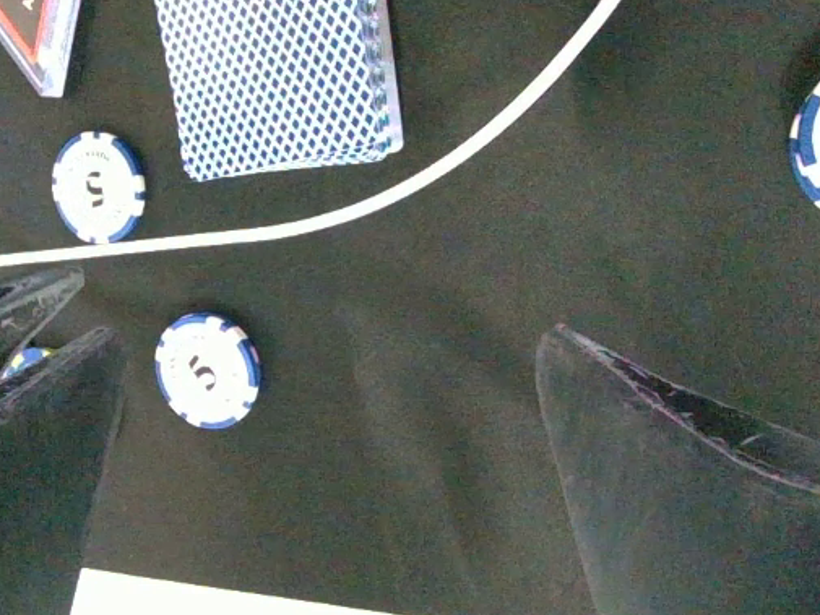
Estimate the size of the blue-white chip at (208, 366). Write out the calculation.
Real size ≈ 4.1 cm
Edges: (208, 313), (208, 429)
Size in the image = 429 - 313 = 116 px
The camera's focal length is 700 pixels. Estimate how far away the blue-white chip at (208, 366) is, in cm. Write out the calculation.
Depth = focal length * real size / size in the image = 700 * 4.1 / 116 = 24.7 cm
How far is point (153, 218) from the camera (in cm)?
24.6
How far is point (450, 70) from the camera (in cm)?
19.8
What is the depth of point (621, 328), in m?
0.190
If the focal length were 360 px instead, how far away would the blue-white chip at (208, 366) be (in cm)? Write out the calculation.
Depth = focal length * real size / size in the image = 360 * 4.1 / 116 = 12.7 cm
